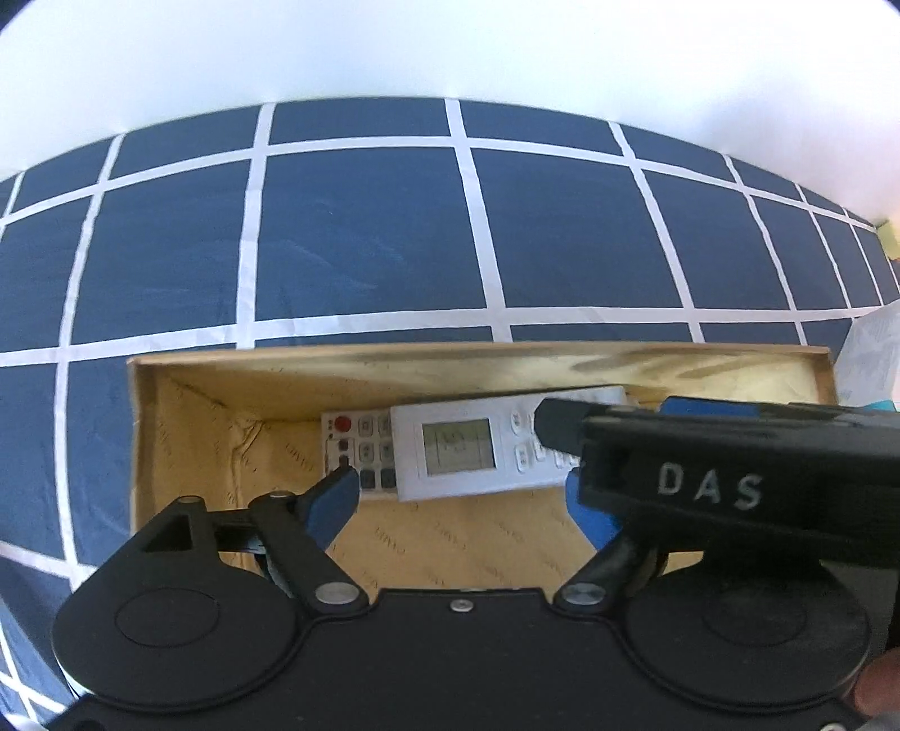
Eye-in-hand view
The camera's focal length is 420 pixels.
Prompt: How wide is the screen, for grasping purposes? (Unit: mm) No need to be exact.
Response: The width across the screen works out to 31 millimeters.

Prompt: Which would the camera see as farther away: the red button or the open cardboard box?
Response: Checking the red button against the open cardboard box, the farther from the camera turns out to be the red button.

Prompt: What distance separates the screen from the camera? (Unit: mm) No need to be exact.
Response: The screen sits 188 millimeters from the camera.

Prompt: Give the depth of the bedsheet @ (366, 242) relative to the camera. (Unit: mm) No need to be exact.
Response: In camera coordinates, the bedsheet has a depth of 260 millimeters.

